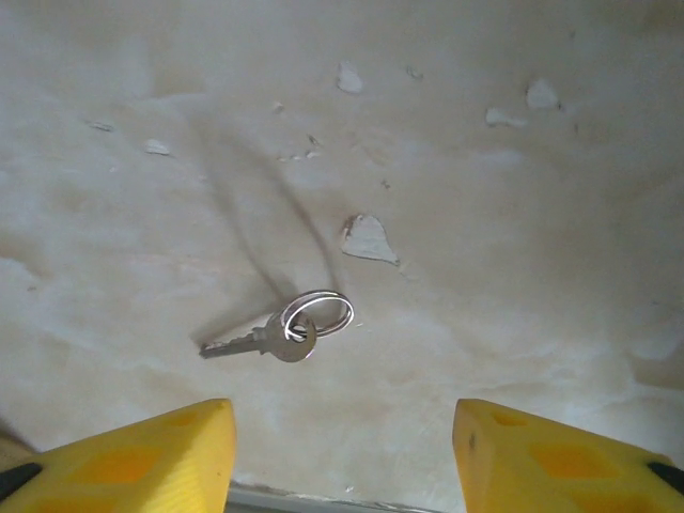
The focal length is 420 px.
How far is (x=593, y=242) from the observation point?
0.12 m

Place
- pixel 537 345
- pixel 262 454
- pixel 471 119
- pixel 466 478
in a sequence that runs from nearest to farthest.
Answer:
pixel 466 478
pixel 471 119
pixel 537 345
pixel 262 454

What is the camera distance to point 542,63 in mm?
101

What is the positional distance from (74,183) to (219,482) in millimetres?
93

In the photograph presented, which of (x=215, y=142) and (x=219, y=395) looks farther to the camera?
(x=219, y=395)

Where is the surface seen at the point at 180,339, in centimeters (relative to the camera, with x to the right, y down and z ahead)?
(-5.2, 2.5, 13.5)

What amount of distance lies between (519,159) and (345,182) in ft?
0.15

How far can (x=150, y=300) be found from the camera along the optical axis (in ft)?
0.43

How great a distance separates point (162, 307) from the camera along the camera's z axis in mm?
132

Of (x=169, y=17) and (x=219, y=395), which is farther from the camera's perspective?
(x=219, y=395)

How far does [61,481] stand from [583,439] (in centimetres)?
8.2

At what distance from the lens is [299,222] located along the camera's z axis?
119 mm

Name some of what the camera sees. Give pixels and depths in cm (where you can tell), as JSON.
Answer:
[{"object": "small silver metal key", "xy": [258, 342], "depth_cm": 13.3}, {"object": "thin steel split ring", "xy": [317, 312]}]

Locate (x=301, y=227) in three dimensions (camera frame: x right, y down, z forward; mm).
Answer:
(-11, -10, 120)

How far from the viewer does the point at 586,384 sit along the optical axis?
131mm

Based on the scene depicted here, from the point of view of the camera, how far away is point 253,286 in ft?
0.42

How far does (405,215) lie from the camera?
0.381 feet

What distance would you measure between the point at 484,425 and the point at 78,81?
0.419 ft
